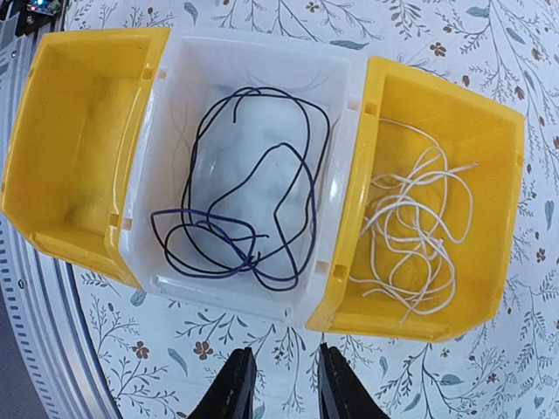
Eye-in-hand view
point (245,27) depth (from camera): 23 cm
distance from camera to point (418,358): 23 cm
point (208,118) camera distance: 23 cm
